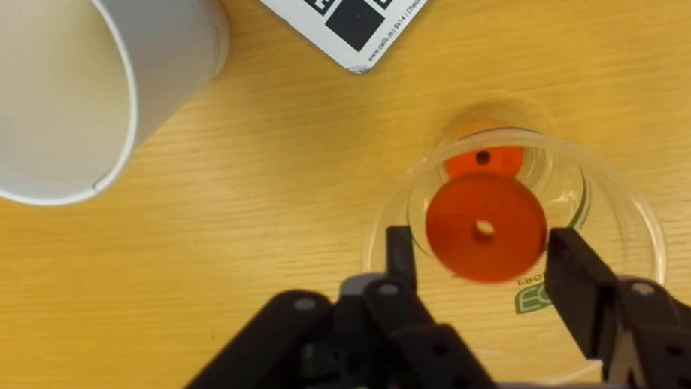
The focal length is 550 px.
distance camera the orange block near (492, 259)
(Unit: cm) 17.6 cm from the camera.
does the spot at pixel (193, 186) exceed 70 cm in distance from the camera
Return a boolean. False
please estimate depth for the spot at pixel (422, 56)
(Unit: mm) Roughly 258 mm from the viewpoint.
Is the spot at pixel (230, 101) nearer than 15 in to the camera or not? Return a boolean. True
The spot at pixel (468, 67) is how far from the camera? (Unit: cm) Approximately 25.5 cm.
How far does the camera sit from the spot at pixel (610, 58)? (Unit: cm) Maybe 24.0 cm.
